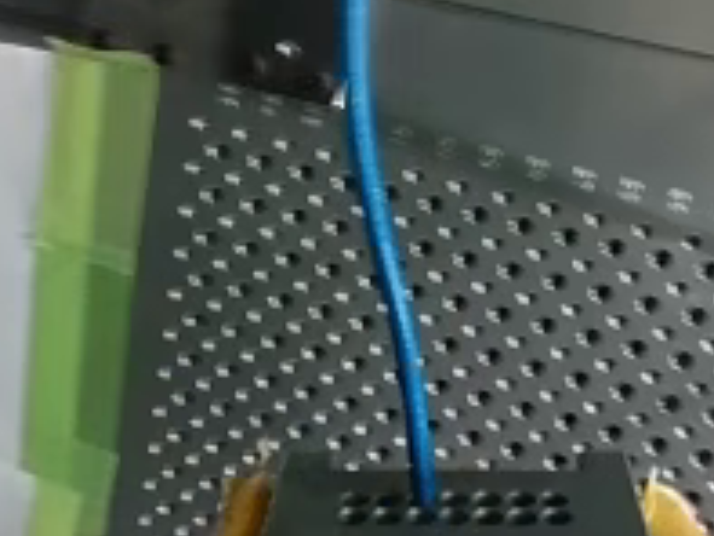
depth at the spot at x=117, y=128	50.9 centimeters
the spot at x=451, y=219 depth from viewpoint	46.9 centimeters
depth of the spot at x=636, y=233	44.7 centimeters
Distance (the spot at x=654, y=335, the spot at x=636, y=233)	4.4 centimeters
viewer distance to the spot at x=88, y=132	51.4 centimeters
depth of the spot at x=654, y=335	45.2 centimeters
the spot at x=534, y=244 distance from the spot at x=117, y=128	19.5 centimeters
